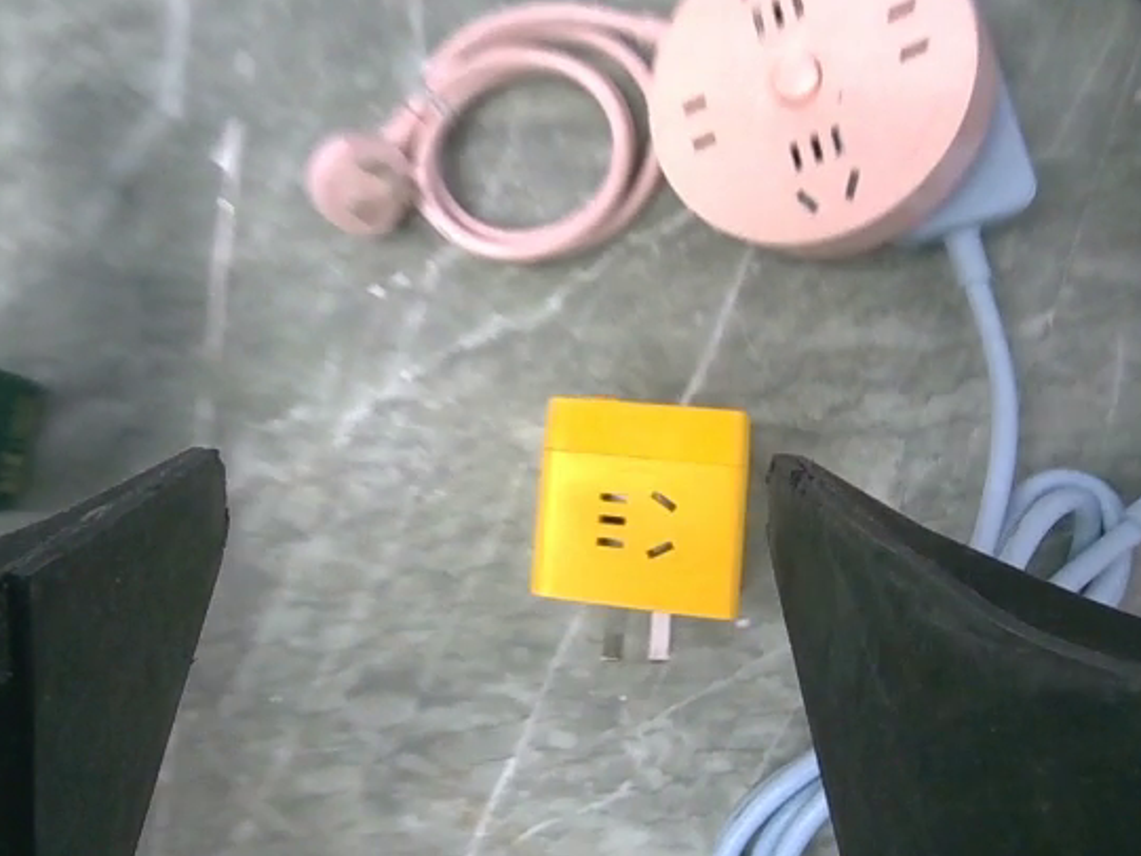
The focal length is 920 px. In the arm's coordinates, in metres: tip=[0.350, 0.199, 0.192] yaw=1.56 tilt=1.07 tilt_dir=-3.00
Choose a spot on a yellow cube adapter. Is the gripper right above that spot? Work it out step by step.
Yellow cube adapter: pixel (644, 460)
Going straight down, the gripper lands at: (624, 491)
Gap right in the picture ≈ 0.006 m
Gap up in the picture ≈ 0.009 m
Picture right, in the arm's axes = (cos(yaw), sin(yaw)) = (cos(1.56), sin(1.56)) = (0.011, 1.000)
Picture up, in the arm's axes = (-sin(yaw), cos(yaw)) = (-1.000, 0.011)
Move = gap right × picture right + gap up × picture up = 0.006 × (0.011, 1.000) + 0.009 × (-1.000, 0.011) = (-0.009, 0.006) m
New position = tip + move = (0.350, 0.199) + (-0.009, 0.006) = (0.341, 0.205) m
Distance to move = √((-0.009)² + 0.006²) = 0.011 m
Lined up (within 0.02 m)? 0.011 < 0.02, so yes
